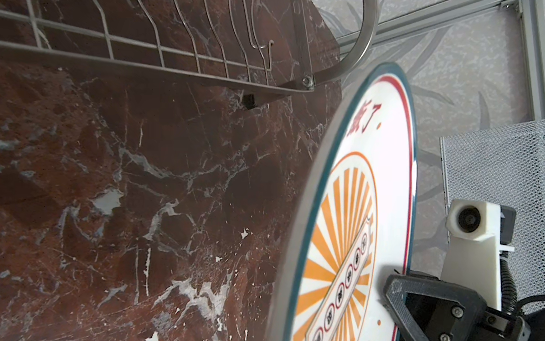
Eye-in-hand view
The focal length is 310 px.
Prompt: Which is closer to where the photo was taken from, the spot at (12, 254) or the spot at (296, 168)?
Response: the spot at (12, 254)

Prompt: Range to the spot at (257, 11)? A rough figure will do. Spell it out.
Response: forty-two centimetres

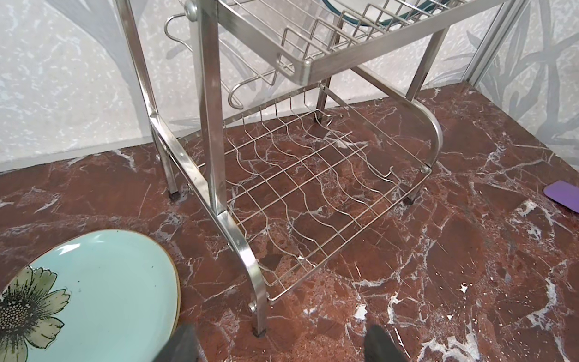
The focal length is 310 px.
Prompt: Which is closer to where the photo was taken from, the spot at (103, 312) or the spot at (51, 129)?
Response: the spot at (103, 312)

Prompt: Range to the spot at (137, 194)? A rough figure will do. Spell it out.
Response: forty-eight centimetres

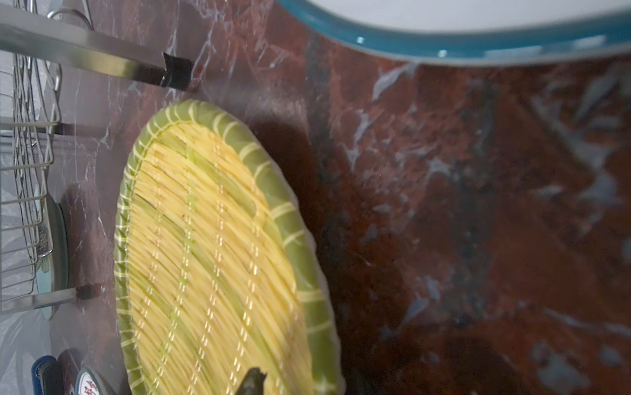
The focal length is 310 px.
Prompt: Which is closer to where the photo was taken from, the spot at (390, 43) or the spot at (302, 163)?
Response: the spot at (390, 43)

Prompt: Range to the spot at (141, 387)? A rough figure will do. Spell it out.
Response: eighteen centimetres

